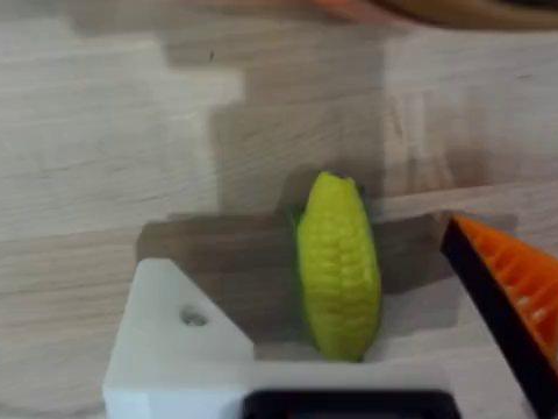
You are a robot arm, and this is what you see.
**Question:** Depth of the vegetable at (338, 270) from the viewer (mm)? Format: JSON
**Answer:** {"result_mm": 167}

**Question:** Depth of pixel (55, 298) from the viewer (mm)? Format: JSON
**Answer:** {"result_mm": 180}

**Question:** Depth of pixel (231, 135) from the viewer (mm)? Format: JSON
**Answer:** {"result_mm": 174}

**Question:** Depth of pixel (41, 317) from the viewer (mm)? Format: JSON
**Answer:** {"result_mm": 182}

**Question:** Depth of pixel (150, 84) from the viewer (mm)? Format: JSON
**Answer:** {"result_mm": 162}

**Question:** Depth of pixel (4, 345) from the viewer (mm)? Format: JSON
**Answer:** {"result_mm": 182}

